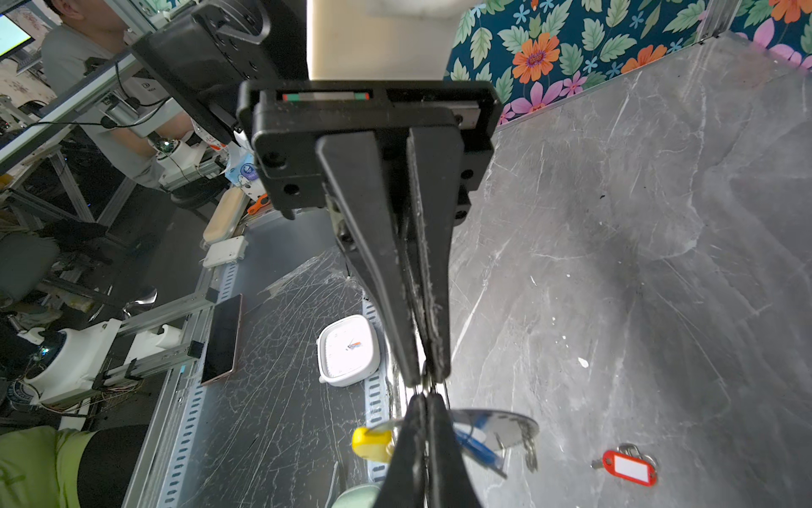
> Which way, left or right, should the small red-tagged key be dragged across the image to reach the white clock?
left
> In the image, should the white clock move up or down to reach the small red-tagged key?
down
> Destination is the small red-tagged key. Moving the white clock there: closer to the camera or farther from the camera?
closer
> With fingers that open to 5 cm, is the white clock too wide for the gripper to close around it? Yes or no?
Yes.
